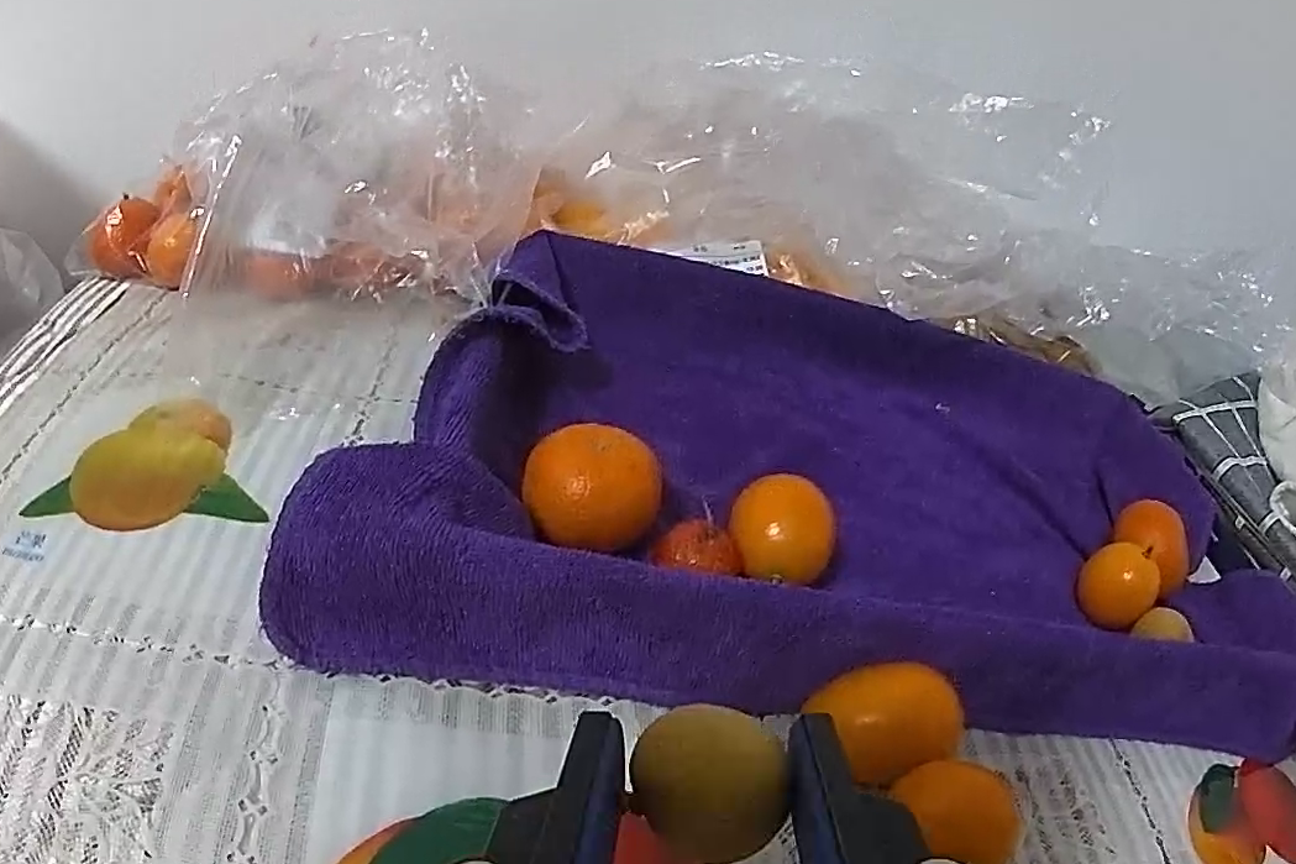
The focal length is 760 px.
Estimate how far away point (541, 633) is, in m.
0.17
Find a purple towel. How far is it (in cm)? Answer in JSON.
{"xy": [972, 469], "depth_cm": 32.2}
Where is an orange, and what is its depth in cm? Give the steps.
Location: (588, 474)
Endpoints: (523, 476), (661, 496)
Apparent size = sqrt((661 - 523)^2 + (496 - 476)^2) = 139 px
True size ≈ 3.9 cm
Distance from the camera = focal length * true size / apparent size = 760 * 3.9 / 139 = 21.3 cm
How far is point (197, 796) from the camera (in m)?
0.13
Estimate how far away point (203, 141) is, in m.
0.25
